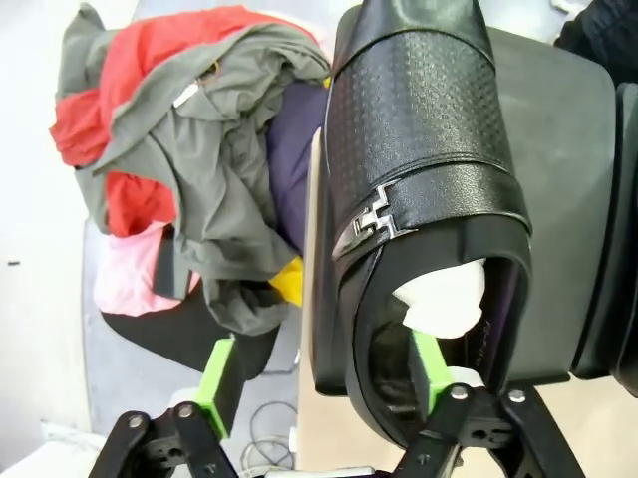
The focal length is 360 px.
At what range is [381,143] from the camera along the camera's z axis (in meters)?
0.145

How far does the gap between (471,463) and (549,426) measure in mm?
295

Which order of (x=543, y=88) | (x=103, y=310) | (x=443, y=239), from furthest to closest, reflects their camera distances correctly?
(x=103, y=310), (x=543, y=88), (x=443, y=239)

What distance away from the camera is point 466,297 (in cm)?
13.8

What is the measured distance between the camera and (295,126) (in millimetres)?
454

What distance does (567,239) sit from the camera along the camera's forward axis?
21.3 cm

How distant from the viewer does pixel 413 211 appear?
12.9 centimetres

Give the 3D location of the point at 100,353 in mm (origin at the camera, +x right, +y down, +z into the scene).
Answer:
(-885, 433, 1218)

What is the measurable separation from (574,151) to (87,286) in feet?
5.057

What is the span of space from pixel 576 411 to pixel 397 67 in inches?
15.55

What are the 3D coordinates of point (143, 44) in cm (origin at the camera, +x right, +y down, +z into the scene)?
(-24.3, -27.4, 39.8)

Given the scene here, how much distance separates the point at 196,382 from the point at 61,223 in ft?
2.907

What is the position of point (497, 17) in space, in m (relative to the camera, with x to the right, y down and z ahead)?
(0.727, -0.937, 1.148)

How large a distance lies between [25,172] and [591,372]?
1.987m

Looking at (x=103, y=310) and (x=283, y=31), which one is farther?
(x=103, y=310)

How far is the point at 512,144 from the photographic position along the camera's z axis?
0.202m

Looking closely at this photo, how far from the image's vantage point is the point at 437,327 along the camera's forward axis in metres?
0.146

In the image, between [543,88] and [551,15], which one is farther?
[551,15]

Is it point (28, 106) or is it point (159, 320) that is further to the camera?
point (28, 106)

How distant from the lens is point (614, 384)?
30.0cm

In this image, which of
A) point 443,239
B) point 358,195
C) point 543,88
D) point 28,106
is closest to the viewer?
point 443,239

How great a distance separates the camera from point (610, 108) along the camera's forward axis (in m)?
0.191

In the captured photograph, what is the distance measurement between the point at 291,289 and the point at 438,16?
0.588 metres
